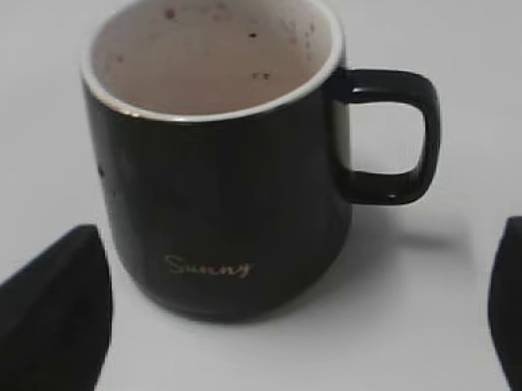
The axial distance from the jaws to the mug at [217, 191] is 64 millimeters.
Relative to my fingers, the mug is on my left.
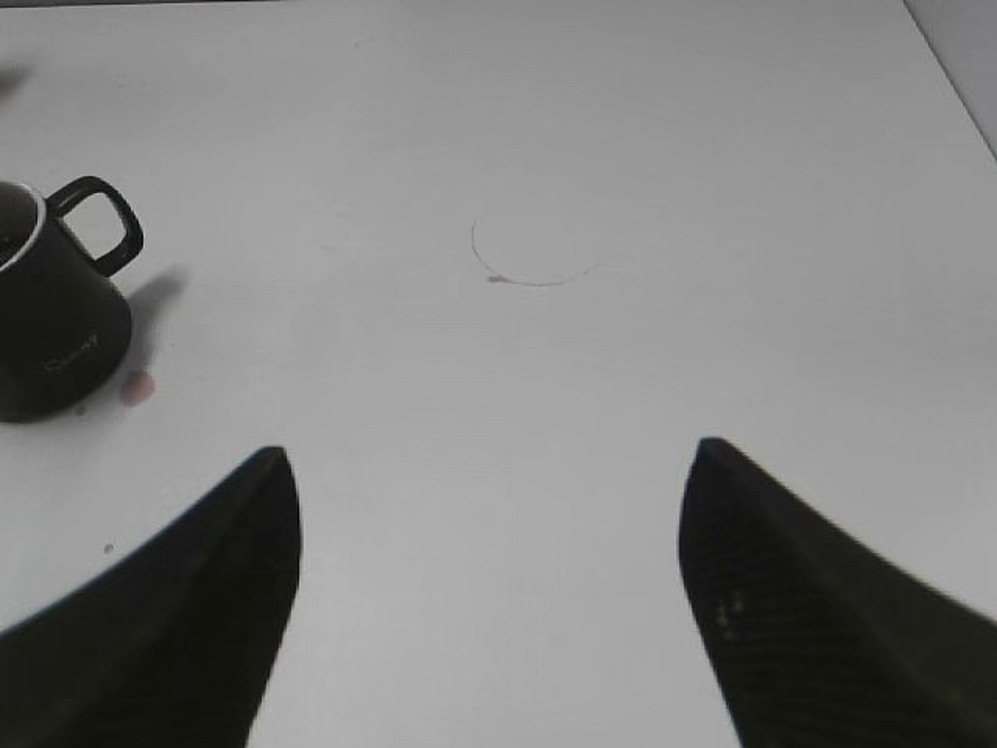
The axial distance from the jaws to the mug is 230 millimeters.
Relative to my fingers, the mug is on my left.
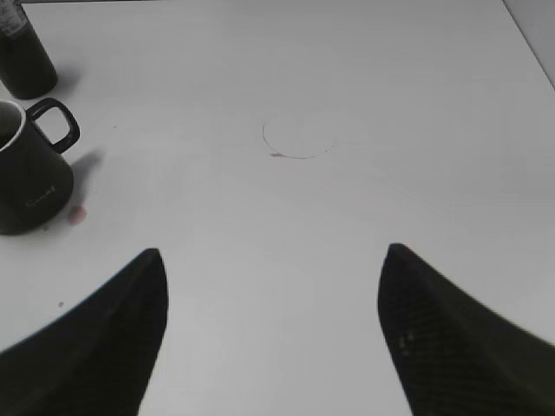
The axial distance from the jaws to the black mug at [27, 168] is 228 millimeters.
Relative to my fingers, the black mug at [27, 168] is on my left.
